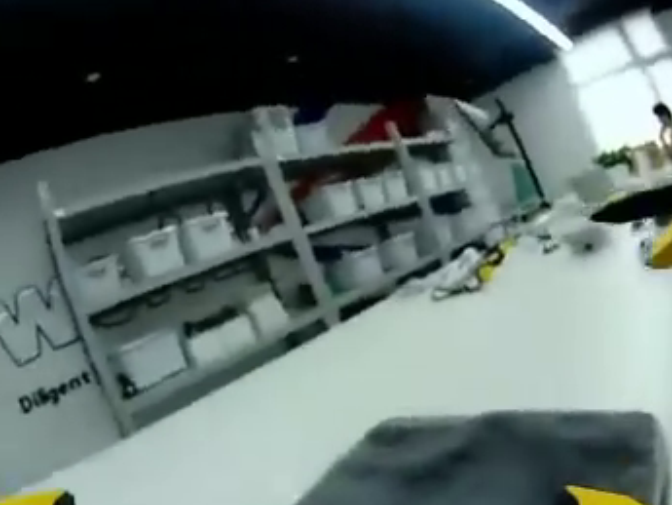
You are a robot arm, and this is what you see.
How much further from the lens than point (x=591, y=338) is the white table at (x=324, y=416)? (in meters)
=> 0.14
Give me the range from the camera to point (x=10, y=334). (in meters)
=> 1.97
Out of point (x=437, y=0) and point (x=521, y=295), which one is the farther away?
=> point (x=437, y=0)
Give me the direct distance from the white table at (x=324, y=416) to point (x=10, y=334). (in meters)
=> 2.44
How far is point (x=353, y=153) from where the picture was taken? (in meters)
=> 3.48
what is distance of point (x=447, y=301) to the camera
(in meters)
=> 1.12
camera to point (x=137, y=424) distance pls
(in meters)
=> 2.27
